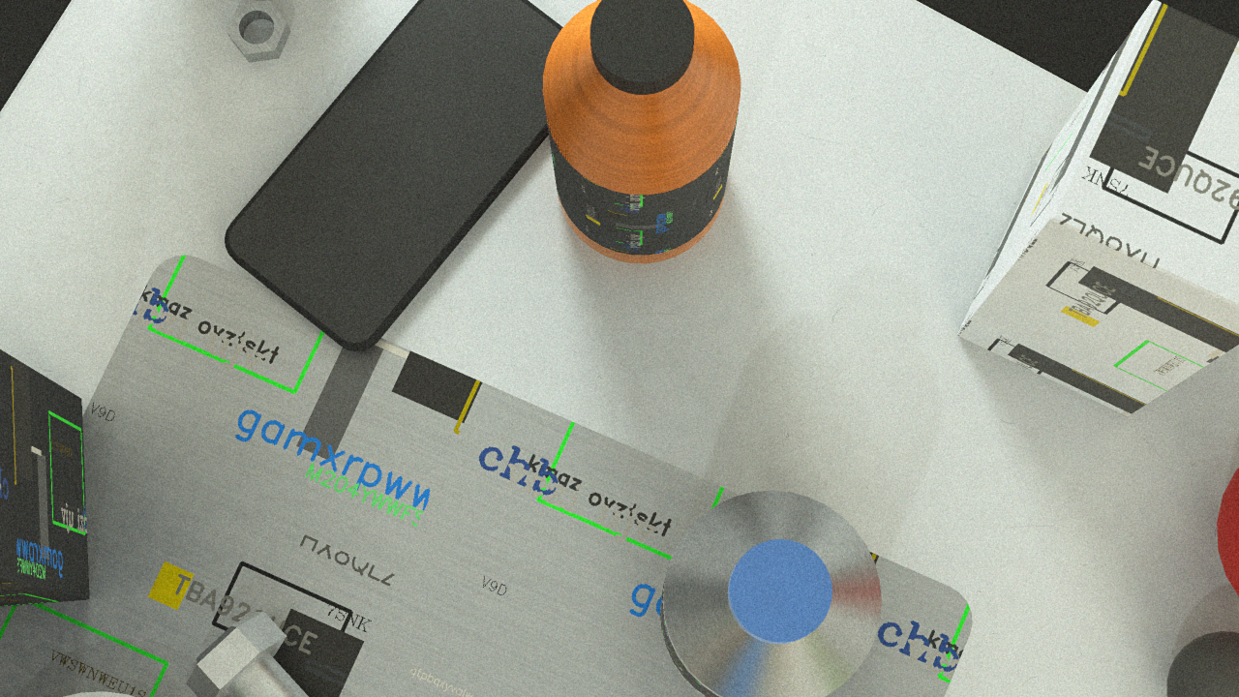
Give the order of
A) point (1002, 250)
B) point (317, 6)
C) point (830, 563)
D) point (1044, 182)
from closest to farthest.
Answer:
1. point (830, 563)
2. point (1044, 182)
3. point (1002, 250)
4. point (317, 6)

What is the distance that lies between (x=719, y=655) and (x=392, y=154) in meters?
0.24

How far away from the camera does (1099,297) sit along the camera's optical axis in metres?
0.67

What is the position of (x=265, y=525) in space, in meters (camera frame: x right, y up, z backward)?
(-0.125, -0.063, -0.796)

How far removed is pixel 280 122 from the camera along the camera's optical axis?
0.82m

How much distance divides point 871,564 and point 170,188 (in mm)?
298

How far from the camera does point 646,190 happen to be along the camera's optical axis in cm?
70.1

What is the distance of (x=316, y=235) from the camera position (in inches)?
31.69

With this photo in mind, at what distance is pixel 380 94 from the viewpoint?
814 mm

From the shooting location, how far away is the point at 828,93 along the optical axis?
82.1cm

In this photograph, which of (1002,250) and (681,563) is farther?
(1002,250)

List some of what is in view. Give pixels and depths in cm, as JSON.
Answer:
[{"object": "phone", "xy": [400, 166], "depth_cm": 80.9}]

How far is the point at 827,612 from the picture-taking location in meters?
0.65

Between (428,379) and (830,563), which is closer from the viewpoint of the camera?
(830,563)

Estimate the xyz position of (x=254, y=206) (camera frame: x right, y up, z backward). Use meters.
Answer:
(-0.131, 0.051, -0.807)

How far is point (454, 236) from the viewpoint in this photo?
2.640ft

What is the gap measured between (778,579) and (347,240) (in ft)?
0.77

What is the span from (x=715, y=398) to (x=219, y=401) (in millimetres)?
178
